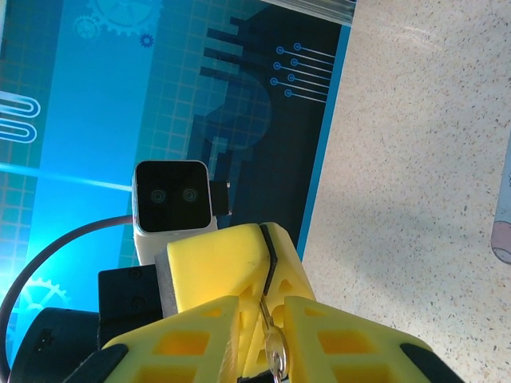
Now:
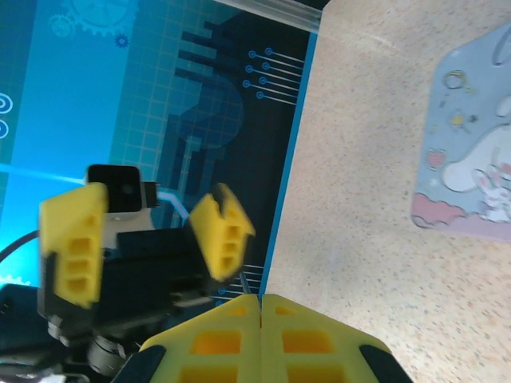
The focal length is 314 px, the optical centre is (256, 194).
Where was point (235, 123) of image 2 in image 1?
[262, 123]
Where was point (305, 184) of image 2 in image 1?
[338, 189]
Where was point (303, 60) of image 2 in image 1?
[334, 55]
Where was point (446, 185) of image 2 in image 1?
out of view
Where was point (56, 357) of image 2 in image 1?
out of view
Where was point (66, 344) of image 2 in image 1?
moved
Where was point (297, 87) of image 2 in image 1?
[327, 84]
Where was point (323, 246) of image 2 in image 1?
[361, 257]
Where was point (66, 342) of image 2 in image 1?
moved
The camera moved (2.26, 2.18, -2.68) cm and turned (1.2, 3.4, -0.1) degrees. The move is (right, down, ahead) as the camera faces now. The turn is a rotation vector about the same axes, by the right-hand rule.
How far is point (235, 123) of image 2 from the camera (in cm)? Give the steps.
Same point in image 1: (262, 123)
Lens distortion: small
With the camera's turn undone = (262, 123) rotated by (-1.2, -3.4, 0.1) degrees = (243, 130)
Disparity in x = 243 − 235 = 8 px, too small to triangulate
Depth ≈ 77.0 cm
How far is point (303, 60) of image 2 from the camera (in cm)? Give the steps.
Same point in image 1: (334, 55)
Lens distortion: small
With the camera's turn undone = (334, 55) rotated by (-1.2, -3.4, 0.1) degrees = (314, 65)
Disparity in x = 314 − 303 = 11 px
Pixels from centre = 314 − 256 = 58 px
Depth = (focal length × move right − pixels from centre × move ahead) / disparity = (314 × 2.26 − 58 × (-2.68)) / 11 = (709.64 − (-155.44)) / 11 = 865.08 / 11 = 78.6 cm
